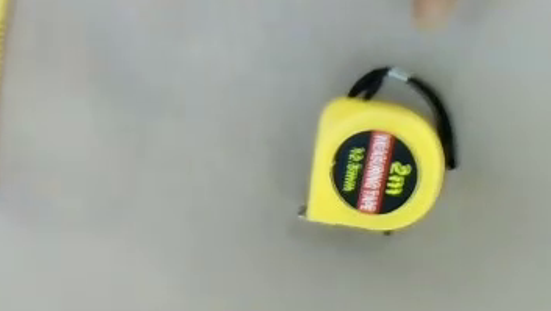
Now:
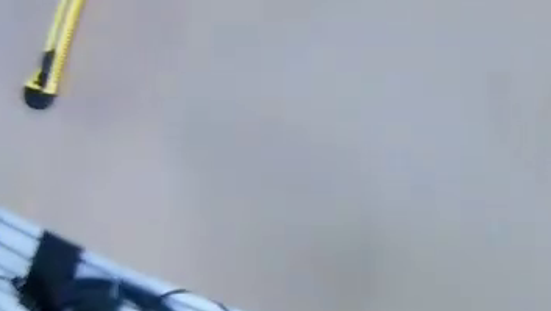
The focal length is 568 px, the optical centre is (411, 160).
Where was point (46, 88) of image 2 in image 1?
out of view
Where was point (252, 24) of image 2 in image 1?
[305, 72]
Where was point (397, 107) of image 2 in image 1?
out of view
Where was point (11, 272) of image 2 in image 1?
out of view
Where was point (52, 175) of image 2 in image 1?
[10, 296]
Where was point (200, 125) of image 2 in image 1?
[225, 247]
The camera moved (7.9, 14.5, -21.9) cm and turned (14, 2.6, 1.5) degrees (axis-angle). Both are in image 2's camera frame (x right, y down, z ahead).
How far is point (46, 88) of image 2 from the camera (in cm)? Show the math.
In image 1: out of view, so can't triangulate
Depth ≈ 45.5 cm
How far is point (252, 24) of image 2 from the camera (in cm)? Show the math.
In image 1: (305, 72)
Lens distortion: too large to triangulate
Depth ≈ 48.0 cm
